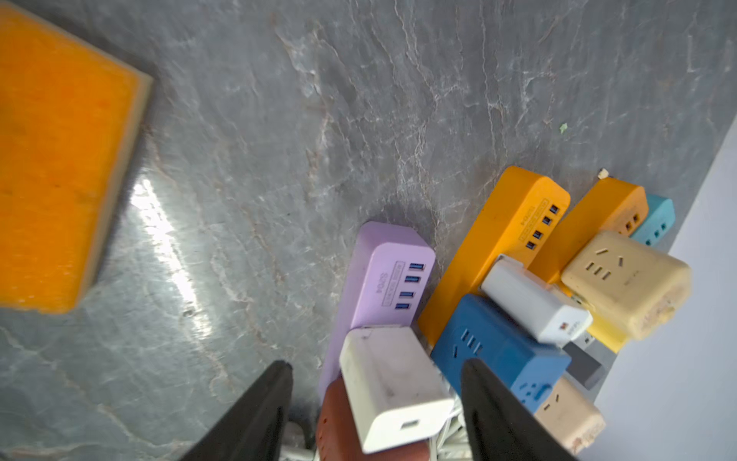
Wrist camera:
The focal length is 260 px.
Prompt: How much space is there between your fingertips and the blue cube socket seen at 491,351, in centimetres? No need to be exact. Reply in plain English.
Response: The distance separating the blue cube socket seen at 491,351 from the fingertips is 11 centimetres.

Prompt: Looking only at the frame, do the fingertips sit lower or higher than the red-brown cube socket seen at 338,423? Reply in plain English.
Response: The fingertips are higher in the frame.

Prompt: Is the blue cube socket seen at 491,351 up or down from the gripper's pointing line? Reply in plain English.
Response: In the gripper's own frame, pointing straight at the blue cube socket seen at 491,351 requires the gripper to move down.

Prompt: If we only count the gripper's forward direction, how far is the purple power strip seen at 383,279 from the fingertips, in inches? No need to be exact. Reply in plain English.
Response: Along where the gripper points, the separation between its tips and the purple power strip seen at 383,279 is 3 inches.

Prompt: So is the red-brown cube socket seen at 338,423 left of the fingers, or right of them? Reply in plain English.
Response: To bring the tool in line with the red-brown cube socket seen at 338,423, nudge it left.

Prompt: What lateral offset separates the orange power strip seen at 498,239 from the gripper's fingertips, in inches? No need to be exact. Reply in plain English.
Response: Compared with the fingertips, the orange power strip seen at 498,239 sits off to the side by 4 inches to the right.

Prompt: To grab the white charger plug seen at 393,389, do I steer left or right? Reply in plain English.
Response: To center on the white charger plug seen at 393,389, the arm must translate right.

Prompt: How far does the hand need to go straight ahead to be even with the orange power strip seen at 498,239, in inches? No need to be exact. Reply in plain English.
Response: The approach-axis offset between the TCP and the orange power strip seen at 498,239 is 4 inches.

